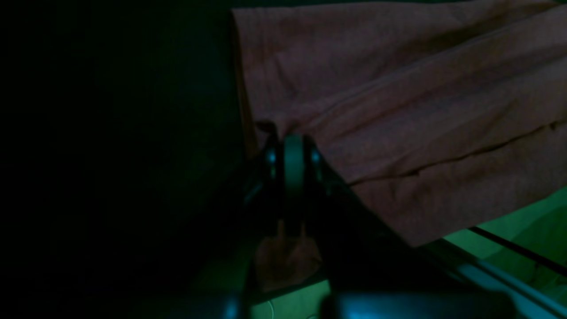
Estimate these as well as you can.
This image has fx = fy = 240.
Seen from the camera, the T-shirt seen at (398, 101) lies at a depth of 194 millimeters.
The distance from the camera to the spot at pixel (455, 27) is 201 millimeters.
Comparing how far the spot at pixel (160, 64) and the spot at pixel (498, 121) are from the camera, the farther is the spot at pixel (498, 121).
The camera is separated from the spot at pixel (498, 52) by 212 millimeters.
